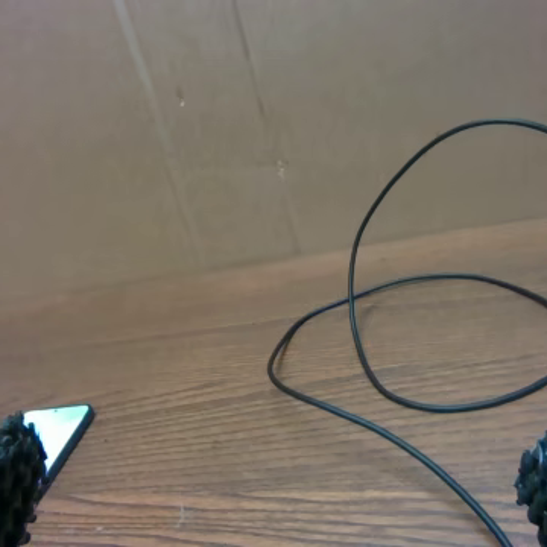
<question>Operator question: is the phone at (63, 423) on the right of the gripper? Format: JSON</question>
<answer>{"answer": false}</answer>
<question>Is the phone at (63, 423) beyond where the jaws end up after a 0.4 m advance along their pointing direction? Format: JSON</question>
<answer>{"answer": false}</answer>
